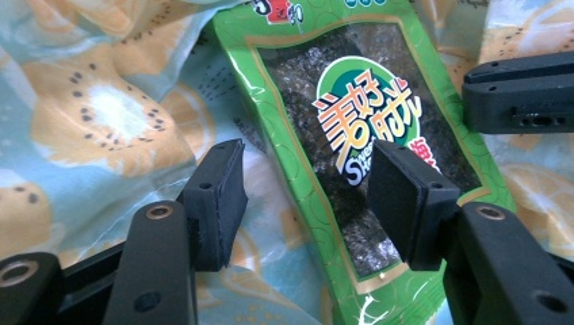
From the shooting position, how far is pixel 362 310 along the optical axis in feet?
0.320

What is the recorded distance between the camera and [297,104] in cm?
11.0

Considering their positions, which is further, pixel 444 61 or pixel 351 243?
pixel 444 61

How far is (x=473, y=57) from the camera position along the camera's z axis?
0.491 ft

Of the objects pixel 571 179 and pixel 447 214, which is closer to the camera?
pixel 447 214

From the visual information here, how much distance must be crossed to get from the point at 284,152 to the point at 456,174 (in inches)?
3.15

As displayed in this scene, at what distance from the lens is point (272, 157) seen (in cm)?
10.2

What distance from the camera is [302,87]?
0.113 m

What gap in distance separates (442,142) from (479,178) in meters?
0.024

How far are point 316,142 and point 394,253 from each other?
5.0cm

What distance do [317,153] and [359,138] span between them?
0.021 m

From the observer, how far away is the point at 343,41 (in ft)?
0.410

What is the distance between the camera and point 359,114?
4.70 inches

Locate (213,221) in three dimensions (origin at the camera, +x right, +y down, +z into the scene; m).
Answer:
(-0.018, 0.015, 0.073)

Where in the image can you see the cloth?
(87, 115)

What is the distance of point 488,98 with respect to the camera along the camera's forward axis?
123 millimetres

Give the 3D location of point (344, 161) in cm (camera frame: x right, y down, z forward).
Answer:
(2.2, 0.0, 11.1)

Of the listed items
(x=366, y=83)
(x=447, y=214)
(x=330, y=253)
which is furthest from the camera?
(x=366, y=83)
